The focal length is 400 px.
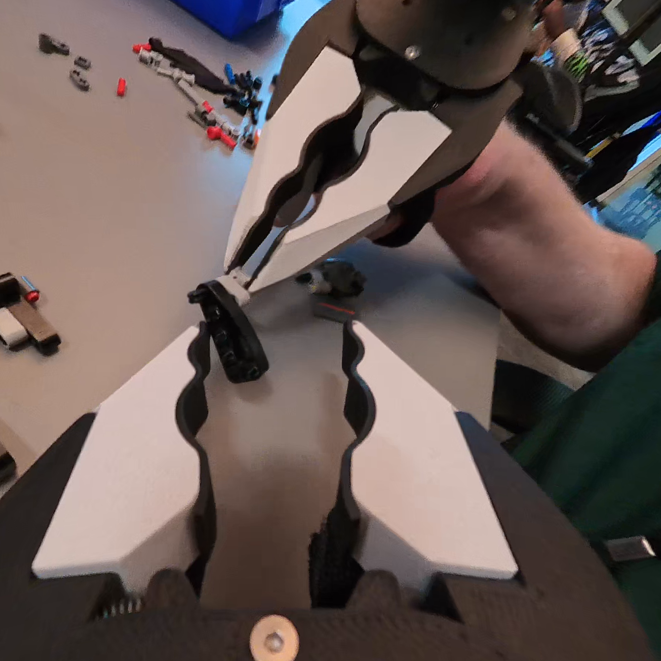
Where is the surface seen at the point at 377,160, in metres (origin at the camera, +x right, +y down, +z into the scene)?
(0.017, -0.066, 0.170)

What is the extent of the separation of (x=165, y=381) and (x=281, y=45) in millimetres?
471

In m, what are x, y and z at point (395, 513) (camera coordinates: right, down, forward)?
(0.011, 0.032, 0.069)

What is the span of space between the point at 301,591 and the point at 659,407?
21.6 cm

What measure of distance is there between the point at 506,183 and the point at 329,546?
22.7cm

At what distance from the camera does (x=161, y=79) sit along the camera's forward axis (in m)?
0.297

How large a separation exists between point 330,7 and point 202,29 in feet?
0.871

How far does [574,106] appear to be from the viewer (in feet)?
1.753

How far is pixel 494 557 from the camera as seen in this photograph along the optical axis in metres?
0.064

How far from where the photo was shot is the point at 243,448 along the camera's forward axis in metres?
0.168

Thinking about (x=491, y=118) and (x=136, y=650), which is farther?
(x=491, y=118)

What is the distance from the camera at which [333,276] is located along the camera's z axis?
25.0cm

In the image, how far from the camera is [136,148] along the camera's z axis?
0.793 feet

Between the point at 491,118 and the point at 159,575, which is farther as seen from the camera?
the point at 491,118

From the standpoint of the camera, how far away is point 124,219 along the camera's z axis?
205mm

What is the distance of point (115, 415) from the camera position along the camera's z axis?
0.083 meters

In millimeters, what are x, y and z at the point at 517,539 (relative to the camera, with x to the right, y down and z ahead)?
(30, 35, 67)

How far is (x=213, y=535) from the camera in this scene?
7.6 cm

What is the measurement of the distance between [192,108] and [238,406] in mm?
237

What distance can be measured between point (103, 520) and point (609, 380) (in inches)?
11.81
